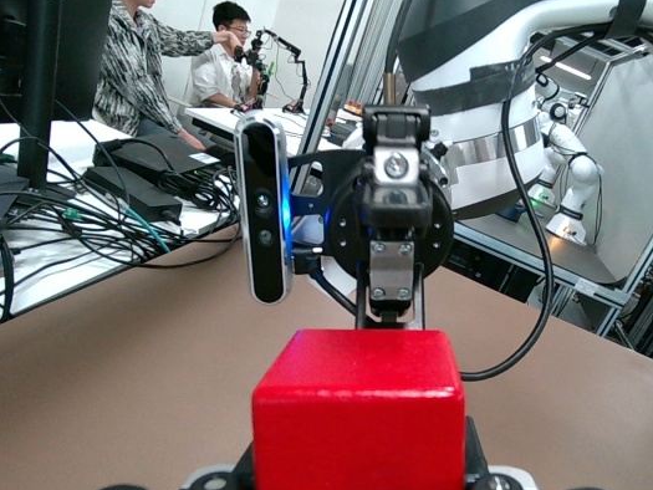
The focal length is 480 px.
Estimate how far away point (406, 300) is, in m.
0.210
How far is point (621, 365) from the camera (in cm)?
119.2
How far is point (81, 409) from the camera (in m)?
0.481
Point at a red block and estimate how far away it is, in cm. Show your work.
Location: (358, 409)
Opposite edges: (254, 440), (463, 440)
Size in the image = 463 - 254 = 209 px
Actual size ≈ 4.9 cm
Depth = focal length * actual size / size in the image = 480 * 4.9 / 209 = 11.3 cm
